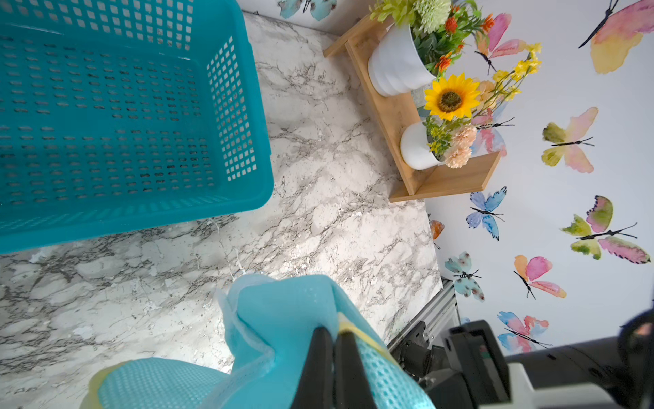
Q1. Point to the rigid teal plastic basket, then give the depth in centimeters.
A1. (123,123), 29.0 centimetres

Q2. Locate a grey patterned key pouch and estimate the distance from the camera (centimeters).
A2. There isn't a grey patterned key pouch in this view.

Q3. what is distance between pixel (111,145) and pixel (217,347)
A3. 29.0 centimetres

